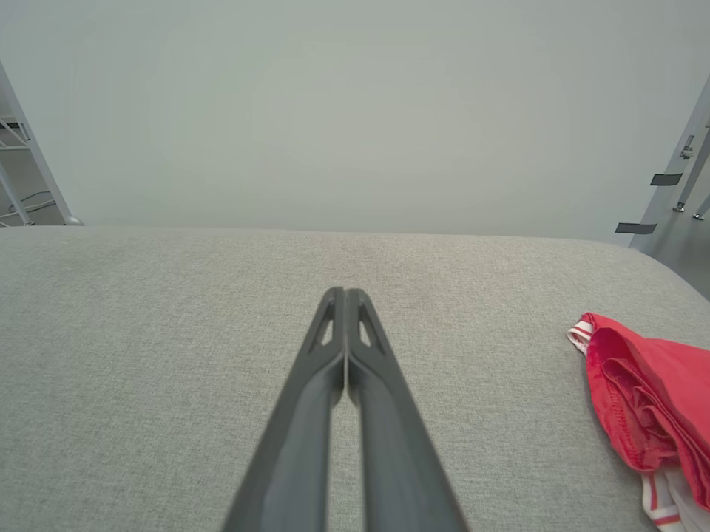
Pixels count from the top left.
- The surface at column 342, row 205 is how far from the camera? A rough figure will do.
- 71 cm
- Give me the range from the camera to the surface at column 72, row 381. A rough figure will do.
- 28 cm
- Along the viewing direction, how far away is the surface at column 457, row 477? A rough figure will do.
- 23 cm
